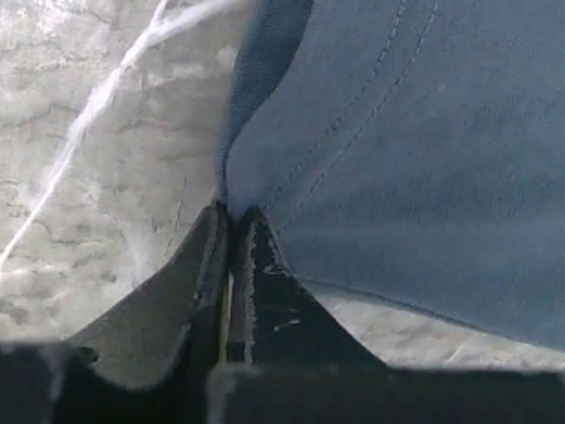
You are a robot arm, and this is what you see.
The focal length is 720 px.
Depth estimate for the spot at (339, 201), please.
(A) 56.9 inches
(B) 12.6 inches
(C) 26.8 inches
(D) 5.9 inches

(D) 5.9 inches

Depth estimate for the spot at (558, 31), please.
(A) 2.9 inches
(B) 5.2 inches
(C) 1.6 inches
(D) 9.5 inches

(B) 5.2 inches

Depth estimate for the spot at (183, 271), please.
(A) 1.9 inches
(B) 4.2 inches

(B) 4.2 inches

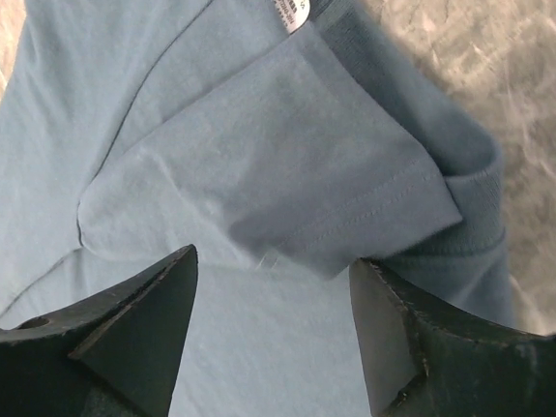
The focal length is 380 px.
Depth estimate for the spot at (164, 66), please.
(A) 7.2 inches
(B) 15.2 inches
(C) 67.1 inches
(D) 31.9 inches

(A) 7.2 inches

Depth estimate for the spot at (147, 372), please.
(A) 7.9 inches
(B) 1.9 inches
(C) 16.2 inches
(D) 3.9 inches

(D) 3.9 inches

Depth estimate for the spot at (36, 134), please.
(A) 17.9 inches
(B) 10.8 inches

(B) 10.8 inches

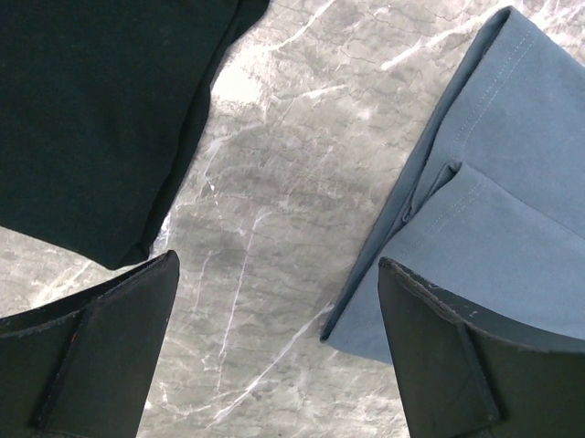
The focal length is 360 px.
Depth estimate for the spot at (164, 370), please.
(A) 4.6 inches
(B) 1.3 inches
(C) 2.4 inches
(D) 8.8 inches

(D) 8.8 inches

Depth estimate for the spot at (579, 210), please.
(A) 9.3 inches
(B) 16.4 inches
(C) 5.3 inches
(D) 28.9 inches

(A) 9.3 inches

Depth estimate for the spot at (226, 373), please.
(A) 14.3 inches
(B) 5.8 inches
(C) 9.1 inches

(C) 9.1 inches

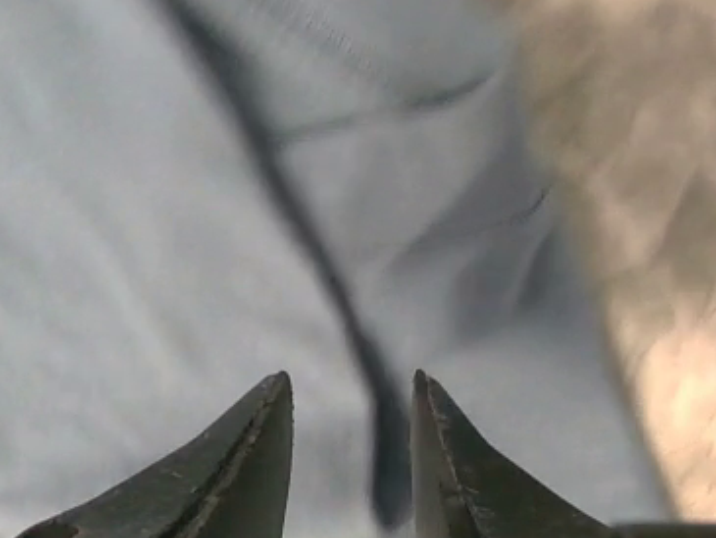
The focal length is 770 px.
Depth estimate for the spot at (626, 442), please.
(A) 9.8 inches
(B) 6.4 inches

(B) 6.4 inches

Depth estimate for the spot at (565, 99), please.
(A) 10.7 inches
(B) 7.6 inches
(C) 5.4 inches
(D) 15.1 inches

(C) 5.4 inches

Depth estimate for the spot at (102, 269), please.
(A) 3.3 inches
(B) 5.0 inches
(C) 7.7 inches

(C) 7.7 inches

